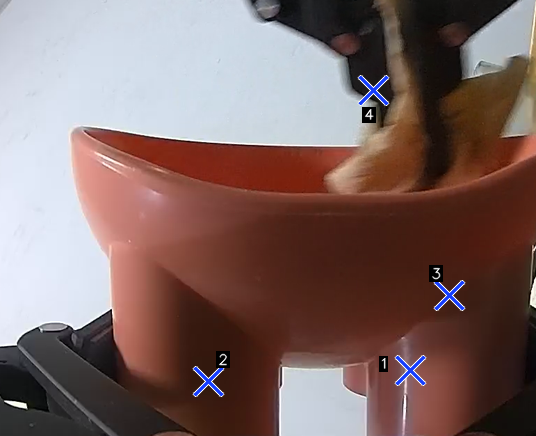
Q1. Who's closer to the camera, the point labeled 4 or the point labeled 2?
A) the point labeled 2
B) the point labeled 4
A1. A

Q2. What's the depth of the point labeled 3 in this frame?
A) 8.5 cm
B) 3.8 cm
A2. A

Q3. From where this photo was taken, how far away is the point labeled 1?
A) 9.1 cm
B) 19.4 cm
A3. A

